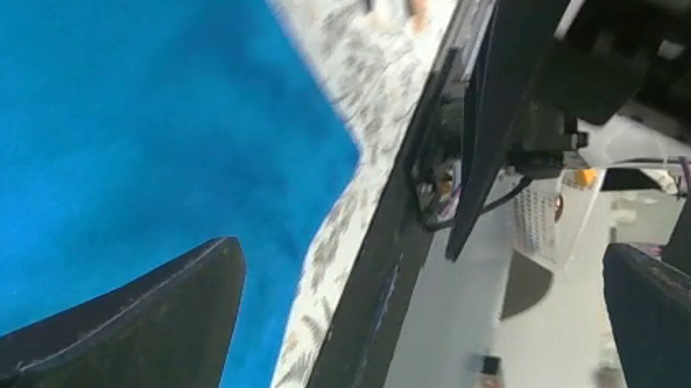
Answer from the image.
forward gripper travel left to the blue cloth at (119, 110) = 8 centimeters
